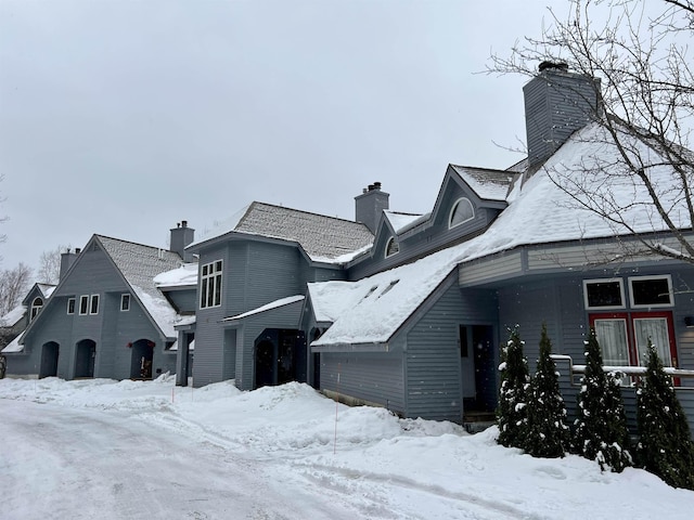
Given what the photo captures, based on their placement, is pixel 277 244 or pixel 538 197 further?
pixel 277 244

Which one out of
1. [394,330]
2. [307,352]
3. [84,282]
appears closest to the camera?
[394,330]

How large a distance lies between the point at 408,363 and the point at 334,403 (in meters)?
4.15

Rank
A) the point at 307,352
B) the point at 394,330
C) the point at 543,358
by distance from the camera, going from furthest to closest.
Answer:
1. the point at 307,352
2. the point at 394,330
3. the point at 543,358

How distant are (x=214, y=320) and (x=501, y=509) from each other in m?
17.4

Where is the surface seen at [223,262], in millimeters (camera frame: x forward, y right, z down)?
(21578, -5438, 120)

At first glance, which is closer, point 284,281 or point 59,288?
point 284,281

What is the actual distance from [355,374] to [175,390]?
1045cm

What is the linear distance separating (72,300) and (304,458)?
91.9ft

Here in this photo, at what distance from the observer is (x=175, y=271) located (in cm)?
3184

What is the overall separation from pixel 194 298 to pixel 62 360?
9.71m

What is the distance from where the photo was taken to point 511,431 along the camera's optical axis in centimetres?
875

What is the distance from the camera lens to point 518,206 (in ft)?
40.5

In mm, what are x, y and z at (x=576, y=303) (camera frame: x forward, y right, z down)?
(10617, 4986, 955)

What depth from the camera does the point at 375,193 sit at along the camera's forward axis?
97.8 ft

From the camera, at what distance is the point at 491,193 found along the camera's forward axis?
13688 millimetres

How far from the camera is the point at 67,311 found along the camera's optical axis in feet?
102

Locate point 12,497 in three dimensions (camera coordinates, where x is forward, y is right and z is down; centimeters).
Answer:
(654, -448, 319)

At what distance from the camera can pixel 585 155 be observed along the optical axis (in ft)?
40.3

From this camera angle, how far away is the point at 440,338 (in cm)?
1219

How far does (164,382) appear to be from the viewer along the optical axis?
990 inches

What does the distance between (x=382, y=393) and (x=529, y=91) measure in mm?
10520

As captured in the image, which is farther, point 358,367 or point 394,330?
point 358,367
